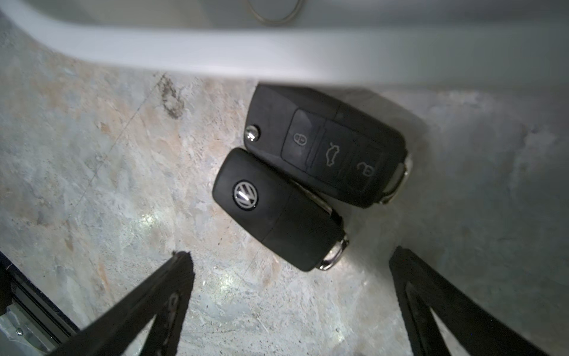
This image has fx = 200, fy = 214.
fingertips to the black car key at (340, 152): 6.5cm
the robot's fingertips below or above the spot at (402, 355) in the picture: above
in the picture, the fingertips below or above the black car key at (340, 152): below
